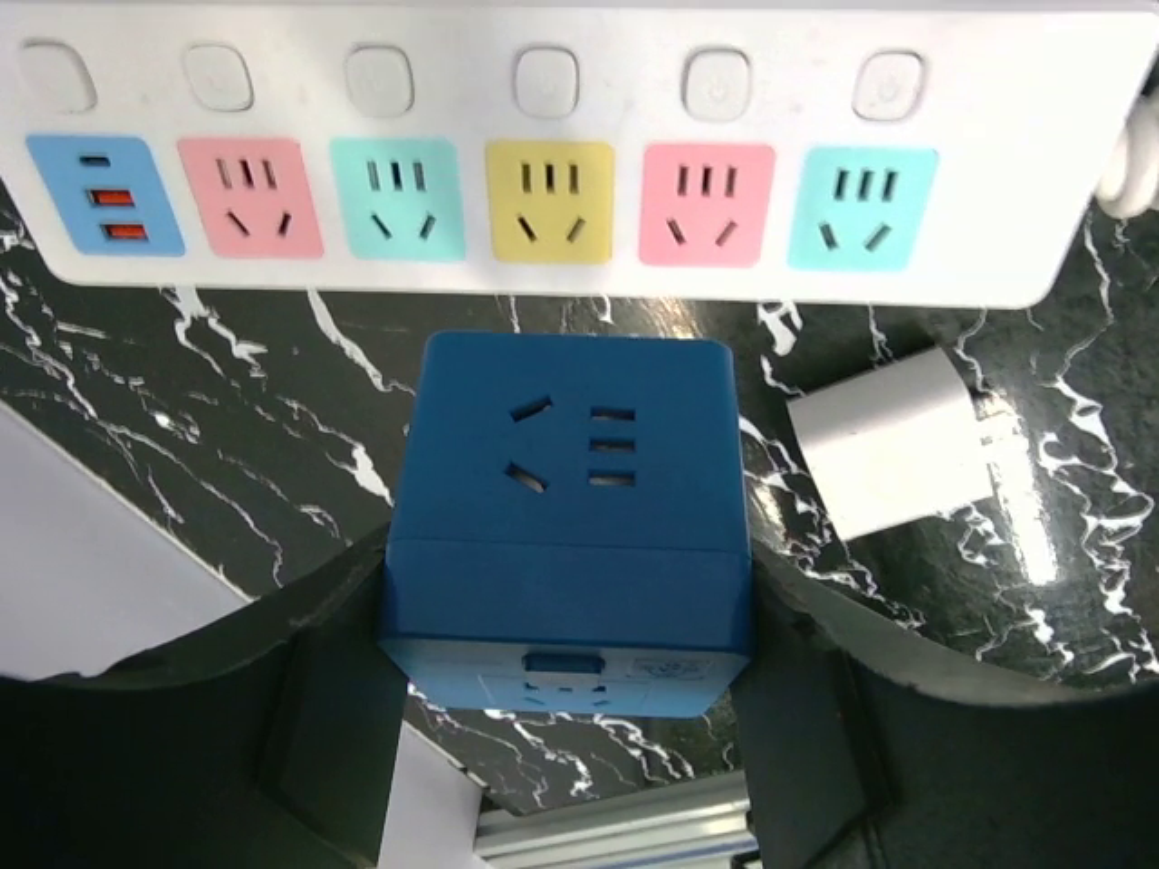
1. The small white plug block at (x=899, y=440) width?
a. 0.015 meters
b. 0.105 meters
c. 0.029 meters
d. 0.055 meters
d. 0.055 meters
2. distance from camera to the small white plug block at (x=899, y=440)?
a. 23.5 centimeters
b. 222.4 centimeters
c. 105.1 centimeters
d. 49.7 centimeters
a. 23.5 centimeters
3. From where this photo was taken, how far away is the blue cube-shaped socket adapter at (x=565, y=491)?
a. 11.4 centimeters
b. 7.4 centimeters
a. 11.4 centimeters
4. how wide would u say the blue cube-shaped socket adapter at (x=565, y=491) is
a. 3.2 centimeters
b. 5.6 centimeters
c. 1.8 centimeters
b. 5.6 centimeters
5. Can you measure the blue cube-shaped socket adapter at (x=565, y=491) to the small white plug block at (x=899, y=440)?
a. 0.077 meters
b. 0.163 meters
b. 0.163 meters
